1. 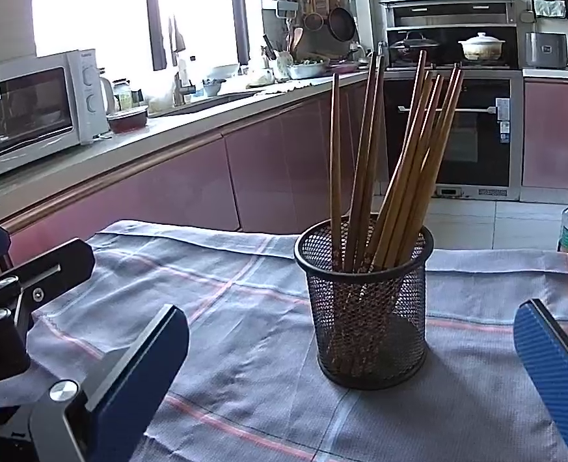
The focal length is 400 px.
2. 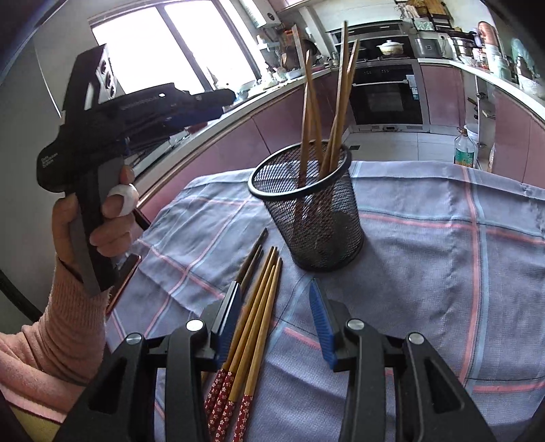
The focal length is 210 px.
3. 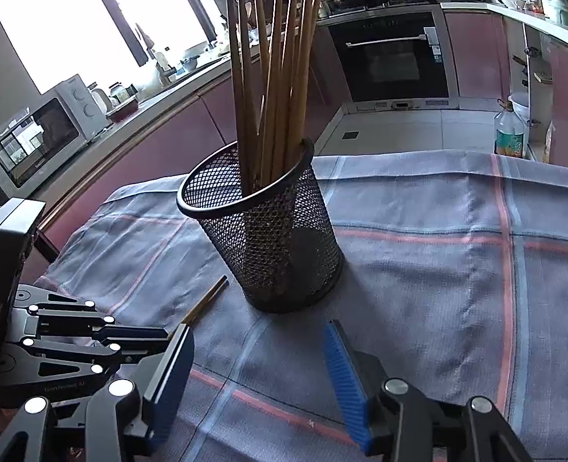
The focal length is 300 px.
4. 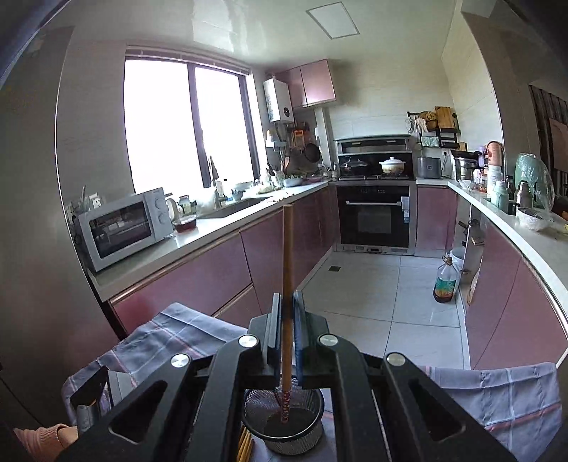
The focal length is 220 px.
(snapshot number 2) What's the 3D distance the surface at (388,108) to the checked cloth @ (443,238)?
~2.18 meters
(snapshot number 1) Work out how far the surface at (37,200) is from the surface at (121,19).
That's roughly 1.24 meters.
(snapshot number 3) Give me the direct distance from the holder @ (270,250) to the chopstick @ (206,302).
Looks like 0.10 meters.
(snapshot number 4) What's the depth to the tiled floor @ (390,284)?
I'd estimate 1.67 meters.
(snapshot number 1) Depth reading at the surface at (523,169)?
It's roughly 2.01 meters from the lens.
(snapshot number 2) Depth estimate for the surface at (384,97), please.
It's roughly 1.52 meters from the lens.
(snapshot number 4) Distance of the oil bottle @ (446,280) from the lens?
About 1.23 meters.
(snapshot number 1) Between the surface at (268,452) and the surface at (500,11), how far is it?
Somewhere around 2.77 meters.
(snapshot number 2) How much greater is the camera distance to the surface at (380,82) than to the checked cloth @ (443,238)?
Something like 1.25 meters.
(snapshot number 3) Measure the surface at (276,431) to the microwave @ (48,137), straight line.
1.04 meters or so.
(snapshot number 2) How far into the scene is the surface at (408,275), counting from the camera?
Its depth is about 0.15 meters.
